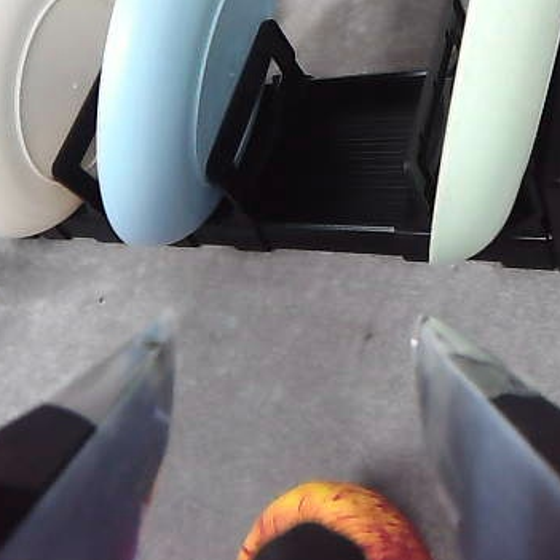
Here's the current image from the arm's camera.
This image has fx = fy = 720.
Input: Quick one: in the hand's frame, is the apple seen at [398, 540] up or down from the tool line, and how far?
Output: 13.8cm down
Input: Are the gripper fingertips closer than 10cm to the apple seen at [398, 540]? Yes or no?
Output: no
